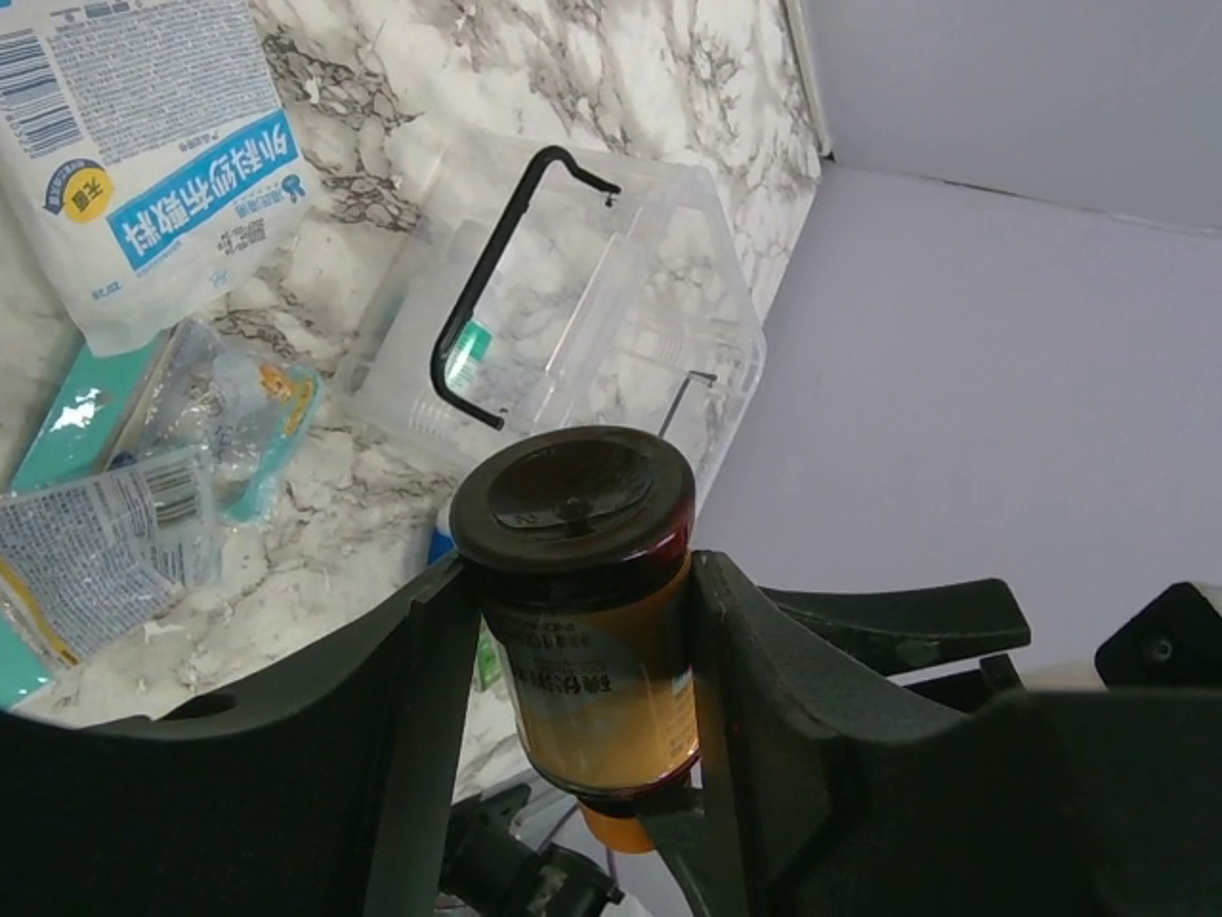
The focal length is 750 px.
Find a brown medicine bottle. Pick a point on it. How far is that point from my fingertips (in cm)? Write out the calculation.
Where the fingertips would meet: at (581, 561), depth: about 14.9 cm
Brown medicine bottle: at (569, 526), depth: about 12.6 cm
Ahead = object depth - fingertip depth = 12.6 - 14.9 = -2.3 cm
Right of the fingertips: about -0.1 cm
Down from the fingertips: about -0.9 cm
Distance = sqrt(ahead^2 + right^2 + down^2) = sqrt((-2.3)^2 + (-0.1)^2 + (-0.9)^2) = 2.5 cm
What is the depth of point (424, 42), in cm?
31.5
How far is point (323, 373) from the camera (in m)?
0.333
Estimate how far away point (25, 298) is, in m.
0.223
